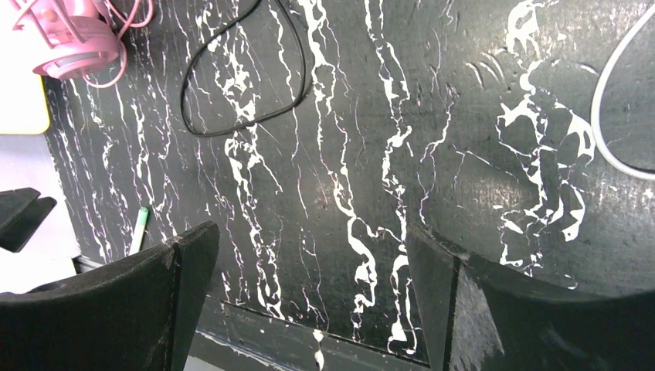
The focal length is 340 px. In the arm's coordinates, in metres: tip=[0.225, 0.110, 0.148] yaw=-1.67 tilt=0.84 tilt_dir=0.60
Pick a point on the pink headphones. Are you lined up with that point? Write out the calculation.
Pink headphones: pixel (80, 46)
Spot straight below the gripper: (419, 172)
Offset right in the picture: about -0.369 m
Offset up in the picture: about 0.114 m
Picture right, in the arm's axes = (cos(yaw), sin(yaw)) = (cos(-1.67), sin(-1.67)) = (-0.099, -0.995)
Picture up, in the arm's axes = (-sin(yaw), cos(yaw)) = (0.995, -0.099)
Move = offset right * picture right + offset up * picture up = -0.369 * (-0.099, -0.995) + 0.114 * (0.995, -0.099) = (0.150, 0.356) m
Target = tip + move = (0.225, 0.110) + (0.150, 0.356) = (0.375, 0.466) m
Distance to move = sqrt(0.150^2 + 0.356^2) = 0.386 m
Lined up (within 0.02 m)? 0.386 >= 0.02, so no
